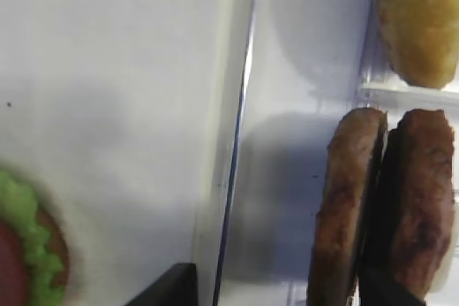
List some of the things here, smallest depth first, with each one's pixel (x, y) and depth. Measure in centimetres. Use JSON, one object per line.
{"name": "brown burger patty", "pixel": [425, 139], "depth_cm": 13.5}
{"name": "brown burger patty", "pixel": [56, 244], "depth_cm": 22.4}

